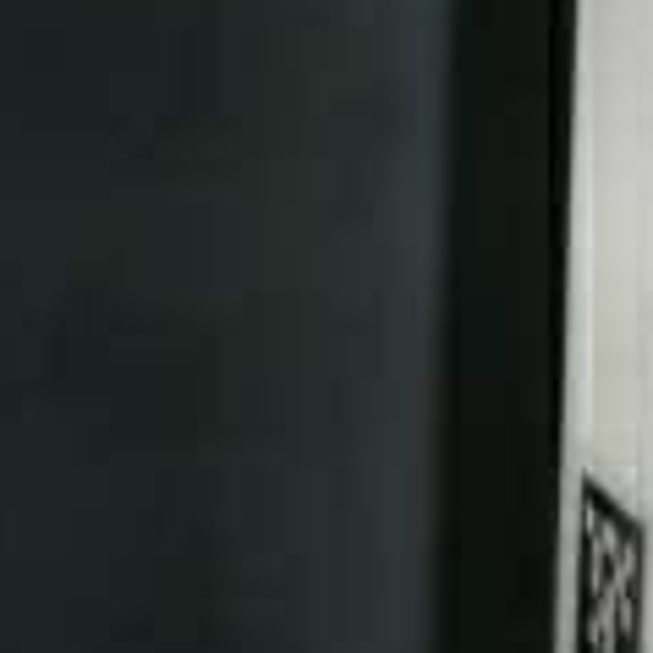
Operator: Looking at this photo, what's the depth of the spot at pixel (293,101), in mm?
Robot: 146mm
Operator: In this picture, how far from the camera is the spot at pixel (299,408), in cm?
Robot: 14.9cm
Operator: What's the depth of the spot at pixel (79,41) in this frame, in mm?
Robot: 139mm
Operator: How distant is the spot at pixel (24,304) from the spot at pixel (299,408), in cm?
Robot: 4.7cm
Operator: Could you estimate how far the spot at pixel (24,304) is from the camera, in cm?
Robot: 14.1cm
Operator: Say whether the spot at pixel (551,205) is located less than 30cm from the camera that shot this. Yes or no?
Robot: Yes
